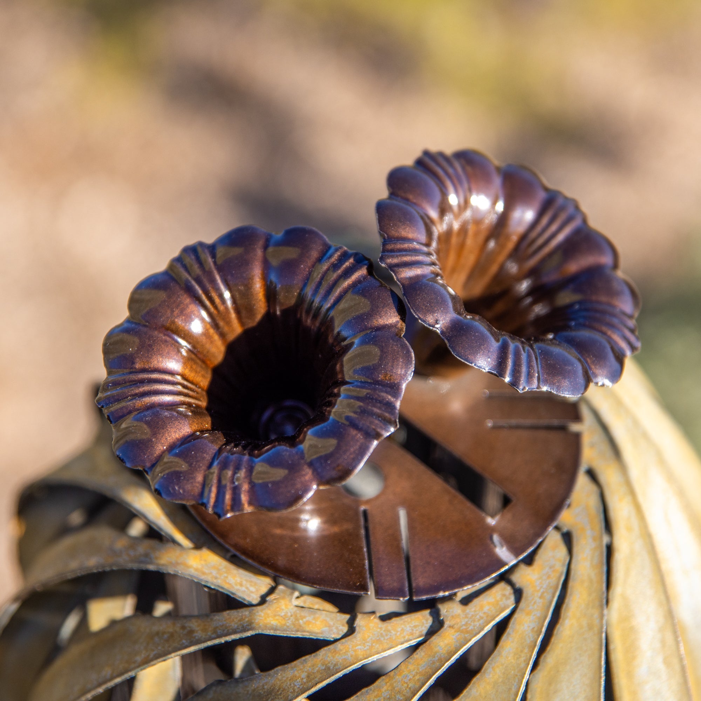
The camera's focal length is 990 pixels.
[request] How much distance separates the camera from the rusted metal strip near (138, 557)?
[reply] 23.7 cm
